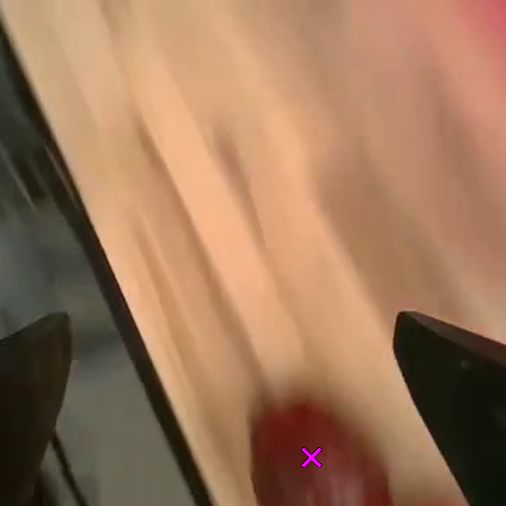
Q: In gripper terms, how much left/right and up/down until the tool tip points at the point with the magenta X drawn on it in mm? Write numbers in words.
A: Right sixty-four millimetres, then down one hundred eighty-one millimetres.
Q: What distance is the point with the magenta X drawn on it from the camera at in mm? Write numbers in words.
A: Three hundred eight millimetres.
